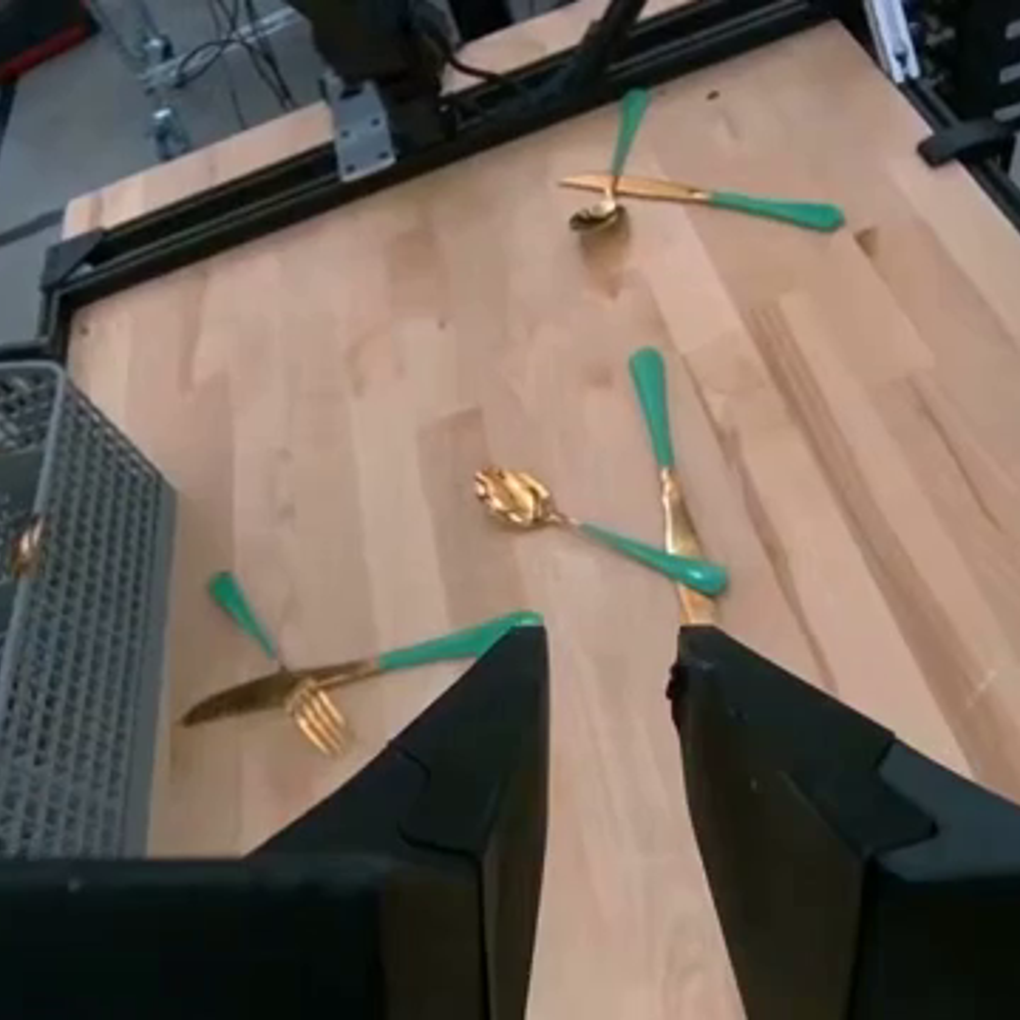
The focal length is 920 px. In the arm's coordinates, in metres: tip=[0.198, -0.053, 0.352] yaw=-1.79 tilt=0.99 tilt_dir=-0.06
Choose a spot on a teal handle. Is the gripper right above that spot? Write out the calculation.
Teal handle: pixel (701, 576)
Spot straight below the gripper: below the image
Offset right in the image ≈ 0.004 m
Offset up in the image ≈ 0.223 m
Image right, in the arm's axes = (cos(yaw), sin(yaw)) = (cos(-1.79), sin(-1.79)) = (-0.217, -0.976)
Image up, in the arm's axes = (-sin(yaw), cos(yaw)) = (0.976, -0.217)
Move = offset right × image right + offset up × image up = 0.004 × (-0.217, -0.976) + 0.223 × (0.976, -0.217) = (0.217, -0.052) m
Target = tip + move = (0.198, -0.053) + (0.217, -0.052) = (0.415, -0.105) m
Distance to move = √(0.217² + (-0.052)²) = 0.223 m
Lined up (within 0.02 m)? 0.223 ≥ 0.02, so no
